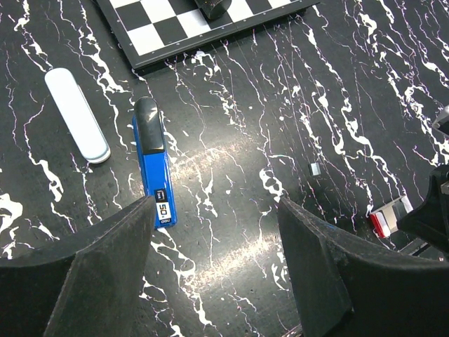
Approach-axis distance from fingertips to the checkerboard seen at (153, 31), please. The checkerboard seen at (153, 31) is 288 mm ahead.
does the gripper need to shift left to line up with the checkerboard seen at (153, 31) yes
